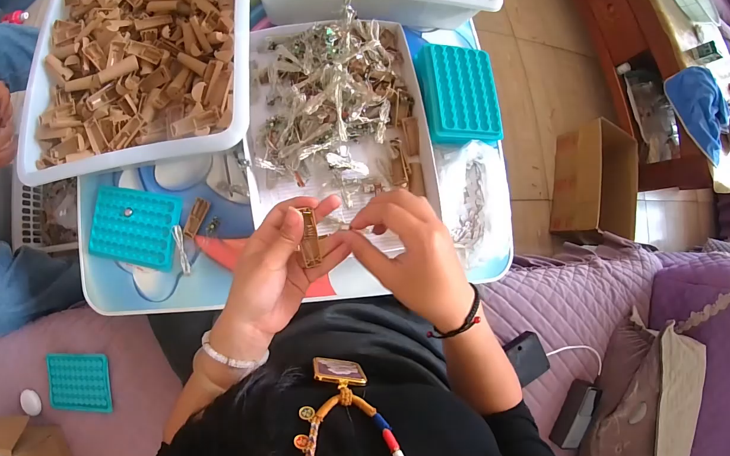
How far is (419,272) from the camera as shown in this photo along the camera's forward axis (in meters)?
0.262

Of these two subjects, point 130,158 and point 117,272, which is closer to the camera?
point 130,158

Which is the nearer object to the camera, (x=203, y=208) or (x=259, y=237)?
(x=259, y=237)

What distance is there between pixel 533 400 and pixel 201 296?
57.4 cm

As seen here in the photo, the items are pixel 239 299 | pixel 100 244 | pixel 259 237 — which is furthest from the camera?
pixel 100 244

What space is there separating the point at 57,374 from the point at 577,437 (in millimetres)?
943

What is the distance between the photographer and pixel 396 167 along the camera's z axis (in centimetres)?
44.8

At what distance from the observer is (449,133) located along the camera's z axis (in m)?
0.424

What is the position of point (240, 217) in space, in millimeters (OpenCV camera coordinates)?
(-148, -14, 421)

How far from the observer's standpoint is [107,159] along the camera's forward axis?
0.950ft

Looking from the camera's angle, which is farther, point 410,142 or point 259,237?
point 410,142

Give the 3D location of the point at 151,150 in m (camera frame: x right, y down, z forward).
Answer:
(-0.200, -0.078, 0.299)

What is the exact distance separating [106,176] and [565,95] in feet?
4.659

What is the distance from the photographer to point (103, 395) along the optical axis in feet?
1.371

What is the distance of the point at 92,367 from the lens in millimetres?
425

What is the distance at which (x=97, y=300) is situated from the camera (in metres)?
0.380

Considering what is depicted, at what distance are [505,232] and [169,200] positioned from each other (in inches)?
17.30

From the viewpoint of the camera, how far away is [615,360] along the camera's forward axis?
0.557 m

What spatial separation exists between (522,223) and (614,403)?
69.2 centimetres

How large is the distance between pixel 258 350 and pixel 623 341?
68.1 cm

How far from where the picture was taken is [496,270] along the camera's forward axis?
460 mm

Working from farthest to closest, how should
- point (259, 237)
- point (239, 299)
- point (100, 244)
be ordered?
1. point (100, 244)
2. point (259, 237)
3. point (239, 299)

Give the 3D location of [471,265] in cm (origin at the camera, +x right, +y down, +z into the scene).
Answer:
(13.3, 4.5, 44.0)
